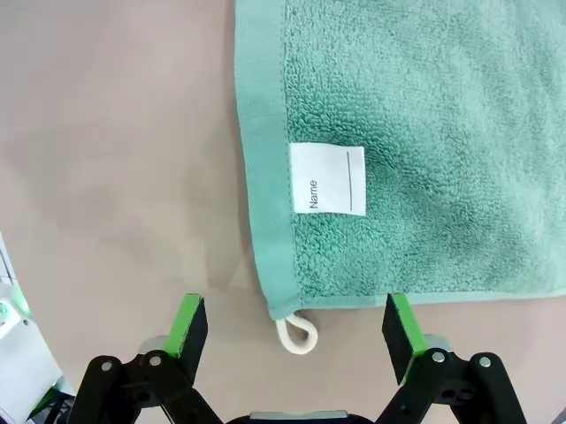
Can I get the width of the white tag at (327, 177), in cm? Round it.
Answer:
About 3 centimeters, judging by the image.
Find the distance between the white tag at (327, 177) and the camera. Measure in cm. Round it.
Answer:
I'd say 13 centimeters.
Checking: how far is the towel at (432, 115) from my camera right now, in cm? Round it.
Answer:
Its depth is about 12 centimeters.
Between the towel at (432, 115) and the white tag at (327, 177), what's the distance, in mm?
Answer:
That's roughly 54 millimeters.
